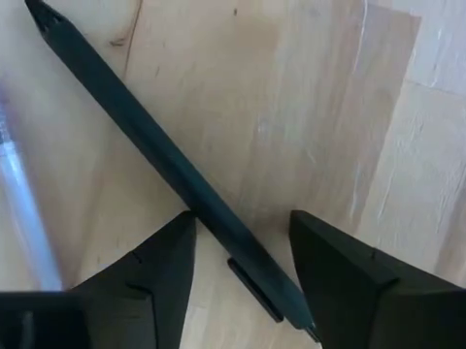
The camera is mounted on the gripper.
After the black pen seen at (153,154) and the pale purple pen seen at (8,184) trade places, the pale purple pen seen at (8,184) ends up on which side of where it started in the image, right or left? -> right
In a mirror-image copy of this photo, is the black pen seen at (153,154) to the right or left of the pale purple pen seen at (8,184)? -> left
